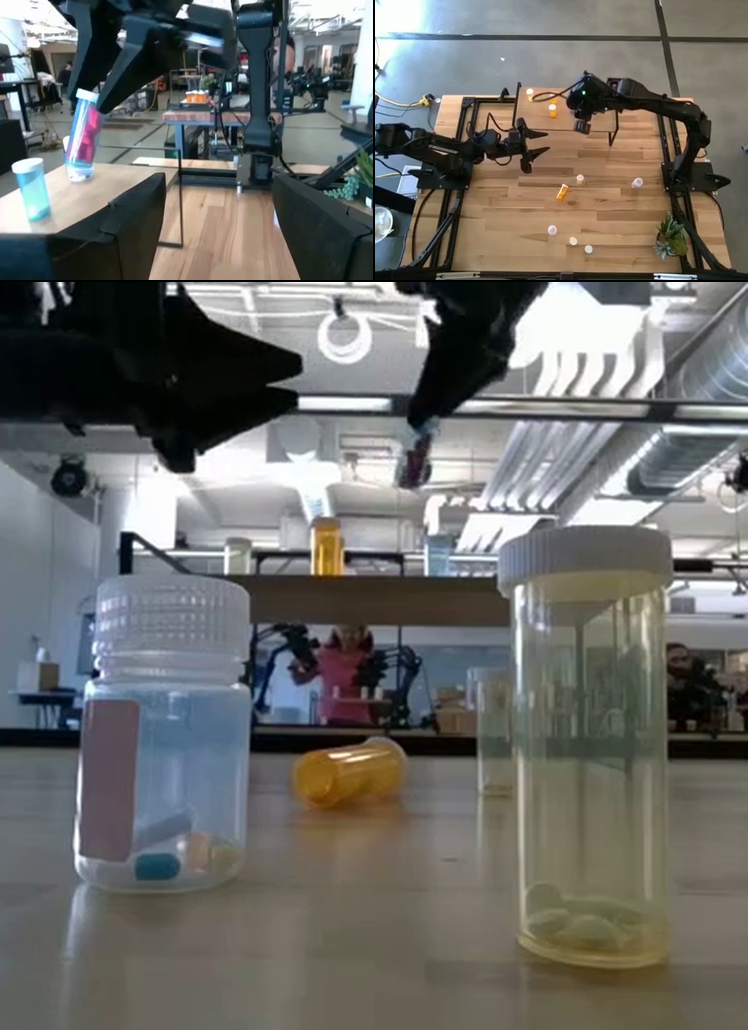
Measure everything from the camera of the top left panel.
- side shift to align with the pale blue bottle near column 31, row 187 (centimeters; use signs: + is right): -18.9
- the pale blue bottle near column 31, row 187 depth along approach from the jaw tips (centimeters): 13.3
